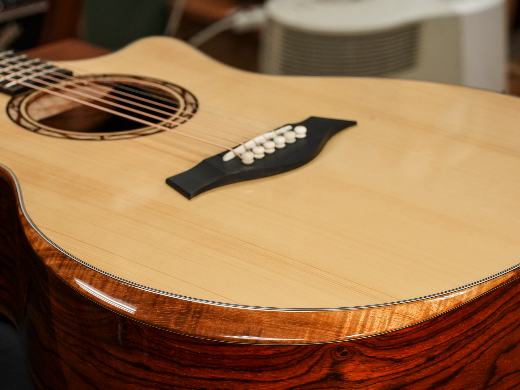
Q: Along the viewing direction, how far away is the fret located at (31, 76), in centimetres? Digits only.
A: 62.1
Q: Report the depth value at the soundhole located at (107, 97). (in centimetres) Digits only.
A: 63.9
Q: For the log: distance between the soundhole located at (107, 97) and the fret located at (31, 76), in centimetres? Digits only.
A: 5.7
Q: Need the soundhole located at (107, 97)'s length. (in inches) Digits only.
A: 5.2
